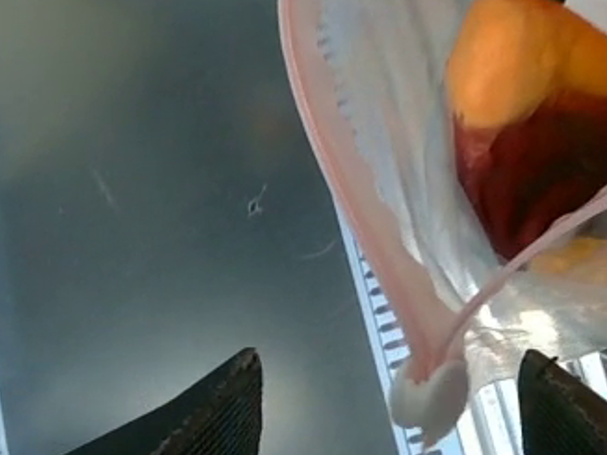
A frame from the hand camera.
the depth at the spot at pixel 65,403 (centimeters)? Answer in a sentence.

The spot at pixel 65,403 sits 58.4 centimeters from the camera.

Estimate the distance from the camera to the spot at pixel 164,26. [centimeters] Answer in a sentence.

The depth at the spot at pixel 164,26 is 56.1 centimeters.

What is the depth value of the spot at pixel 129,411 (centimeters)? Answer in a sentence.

The distance between the lens and the spot at pixel 129,411 is 54.6 centimeters.

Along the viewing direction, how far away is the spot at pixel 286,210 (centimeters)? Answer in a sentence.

Seen from the camera, the spot at pixel 286,210 lies at a depth of 48.5 centimeters.

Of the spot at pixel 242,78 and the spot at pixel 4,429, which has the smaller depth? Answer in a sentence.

Comparing the spot at pixel 242,78 with the spot at pixel 4,429, the nearer to the camera is the spot at pixel 242,78.

